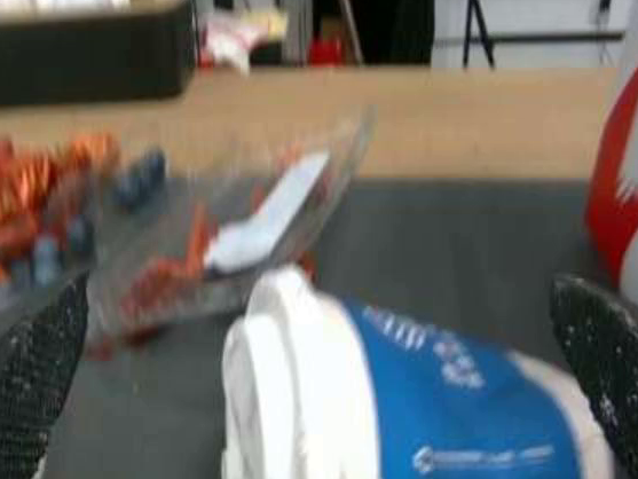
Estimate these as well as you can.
Input: depth from camera for the spot at <338, 343>
Report lengths in mm.
Output: 183
Input: Which one is closer to the lens, the spot at <179, 114> or the blue-and-white lidded paper cup at <406, 455>, in this image?
Output: blue-and-white lidded paper cup at <406, 455>
Input: Can you tell how far the spot at <21, 227> is from the camera? Report lengths in mm.
Output: 344
Input: Does the spot at <458, 15> appear closer to the camera than the spot at <383, 269> in this picture?
Output: nope
Input: When you look at this picture and think about how far things are from the camera, which would you say is nearer, the spot at <455, 93> or the spot at <190, 229>?
Output: spot at <190, 229>
